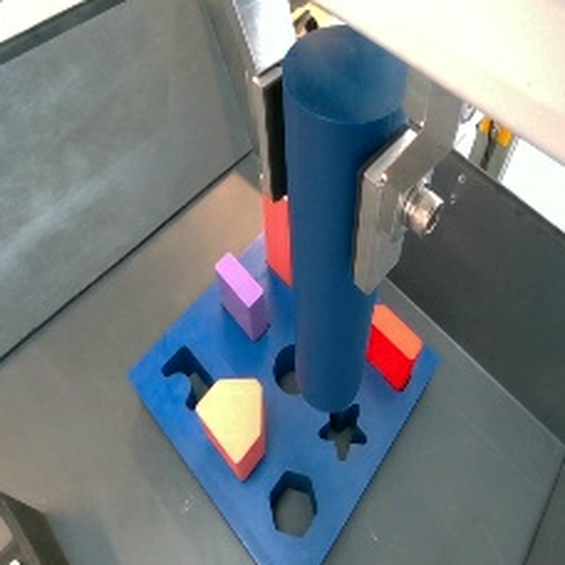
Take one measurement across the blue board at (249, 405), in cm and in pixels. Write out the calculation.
Real size ≈ 23.5 cm
Endpoints: (155, 344), (367, 482)
Size in pixels = √((367 - 155)² + (482 - 344)²) = 253 px
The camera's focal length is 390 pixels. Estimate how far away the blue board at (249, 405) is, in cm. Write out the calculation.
Depth = focal length × real size / size in pixels = 390 × 23.5 / 253 = 36.2 cm
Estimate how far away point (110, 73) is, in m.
0.49
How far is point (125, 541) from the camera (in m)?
0.37
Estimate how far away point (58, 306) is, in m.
0.46
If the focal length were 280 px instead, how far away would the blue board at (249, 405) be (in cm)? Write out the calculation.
Depth = focal length × real size / size in pixels = 280 × 23.5 / 253 = 26.0 cm
